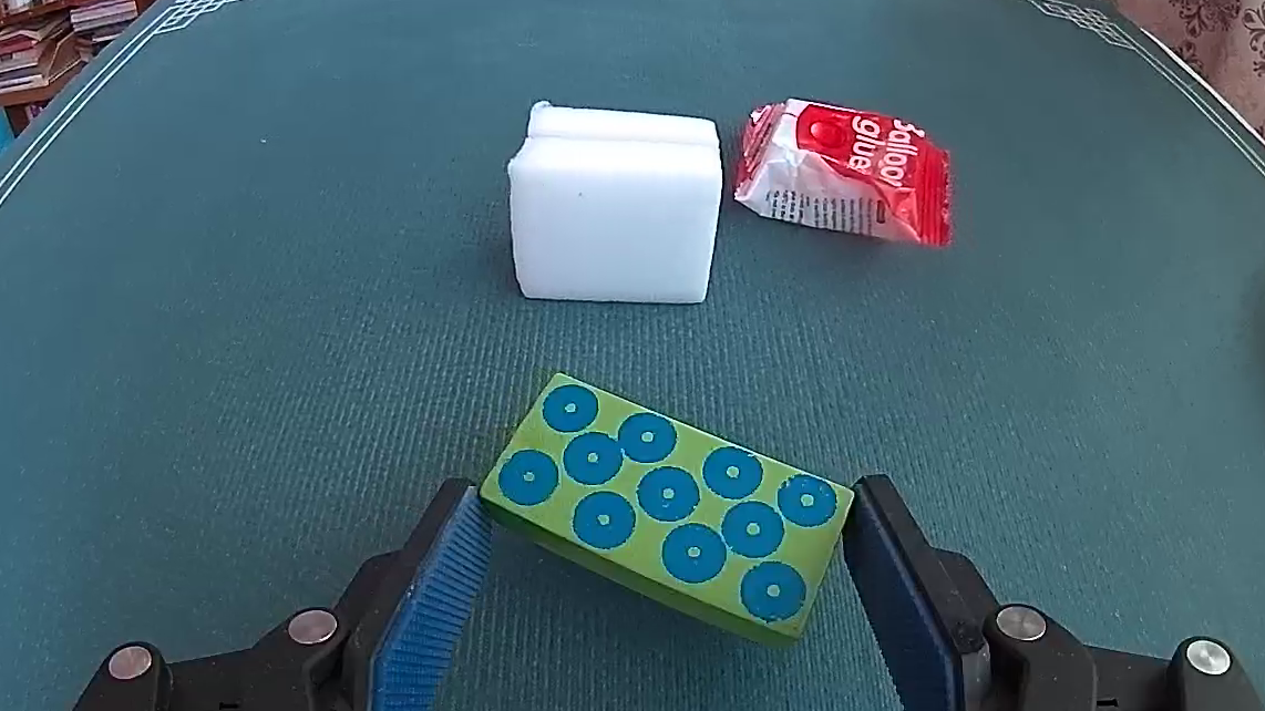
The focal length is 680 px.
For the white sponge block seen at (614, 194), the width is 53 mm.
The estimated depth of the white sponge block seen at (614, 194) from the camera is 167 mm.
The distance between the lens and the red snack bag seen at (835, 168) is 198 mm.
